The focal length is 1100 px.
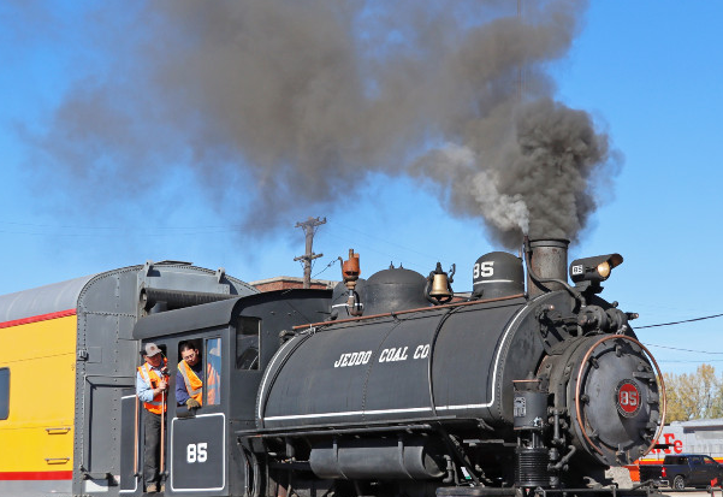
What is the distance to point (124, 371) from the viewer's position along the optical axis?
1407 cm

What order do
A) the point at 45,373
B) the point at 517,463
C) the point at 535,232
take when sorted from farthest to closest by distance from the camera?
the point at 45,373
the point at 535,232
the point at 517,463

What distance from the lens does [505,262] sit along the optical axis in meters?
10.4

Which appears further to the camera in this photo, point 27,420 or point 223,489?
point 27,420

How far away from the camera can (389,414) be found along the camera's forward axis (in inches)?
394

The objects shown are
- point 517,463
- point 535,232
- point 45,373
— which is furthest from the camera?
point 45,373

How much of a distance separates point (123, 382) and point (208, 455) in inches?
105

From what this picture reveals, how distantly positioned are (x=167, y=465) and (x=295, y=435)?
2097 mm

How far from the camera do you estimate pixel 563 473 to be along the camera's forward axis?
9.70 m

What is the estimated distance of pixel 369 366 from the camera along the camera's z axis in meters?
10.5

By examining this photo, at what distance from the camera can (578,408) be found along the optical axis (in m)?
9.13

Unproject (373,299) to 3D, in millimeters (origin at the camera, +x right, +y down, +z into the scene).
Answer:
(128, 529, 11453)

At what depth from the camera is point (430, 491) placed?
1021 cm

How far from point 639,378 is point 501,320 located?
4.64ft

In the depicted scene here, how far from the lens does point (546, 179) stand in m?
11.4

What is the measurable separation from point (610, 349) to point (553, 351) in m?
0.50

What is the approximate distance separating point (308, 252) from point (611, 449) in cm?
2900

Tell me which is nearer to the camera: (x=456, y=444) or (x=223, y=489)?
(x=456, y=444)

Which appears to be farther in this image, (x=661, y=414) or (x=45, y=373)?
(x=45, y=373)

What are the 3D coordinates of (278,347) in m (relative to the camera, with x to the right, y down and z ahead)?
(-0.91, 1.09, 12.11)

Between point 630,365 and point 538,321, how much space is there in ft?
3.20

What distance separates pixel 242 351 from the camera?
11806mm

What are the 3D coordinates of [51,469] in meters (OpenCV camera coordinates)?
(-3.81, 2.73, 13.73)
